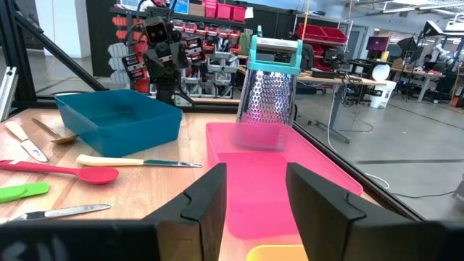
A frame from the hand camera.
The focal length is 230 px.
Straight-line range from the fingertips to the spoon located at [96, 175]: 0.347 m.
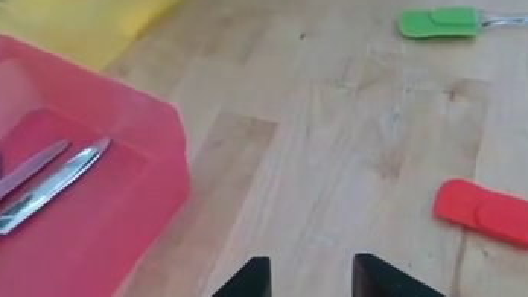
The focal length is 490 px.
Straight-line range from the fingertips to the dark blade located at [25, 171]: 0.318 m.
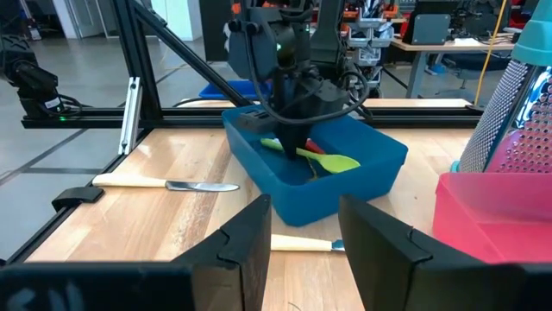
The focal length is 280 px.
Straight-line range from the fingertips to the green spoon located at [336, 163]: 0.296 m.
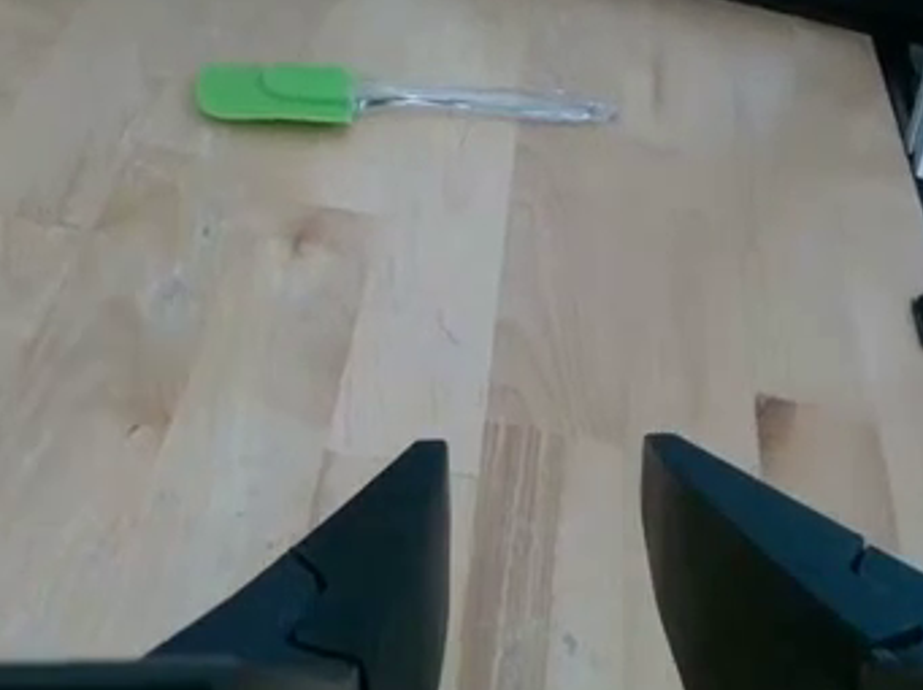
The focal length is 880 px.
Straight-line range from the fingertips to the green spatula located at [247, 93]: 0.272 m.
